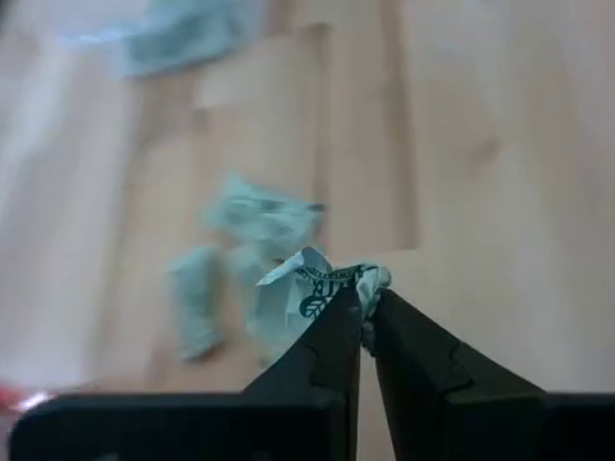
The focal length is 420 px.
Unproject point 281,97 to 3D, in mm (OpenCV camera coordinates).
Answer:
(-15, -76, 241)

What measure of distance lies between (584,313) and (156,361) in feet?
0.604

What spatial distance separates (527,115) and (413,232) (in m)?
0.074

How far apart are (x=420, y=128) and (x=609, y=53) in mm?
88

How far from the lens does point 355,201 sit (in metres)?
0.195

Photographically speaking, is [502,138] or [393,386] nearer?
[393,386]

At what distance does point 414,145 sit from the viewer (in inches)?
7.70

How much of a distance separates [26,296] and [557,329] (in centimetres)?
27.9

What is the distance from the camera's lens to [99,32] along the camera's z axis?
0.346 meters

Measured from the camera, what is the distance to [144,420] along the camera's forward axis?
3.6cm

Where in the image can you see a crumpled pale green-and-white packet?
(324, 284)

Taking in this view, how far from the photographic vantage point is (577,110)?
172mm

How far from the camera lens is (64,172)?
0.288 metres

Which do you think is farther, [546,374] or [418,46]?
[418,46]

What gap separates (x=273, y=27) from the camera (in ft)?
0.880

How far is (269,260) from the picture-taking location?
0.197 m

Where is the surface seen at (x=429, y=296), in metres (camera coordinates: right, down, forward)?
(0.050, 0.027, 0.165)

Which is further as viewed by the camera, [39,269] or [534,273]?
[39,269]
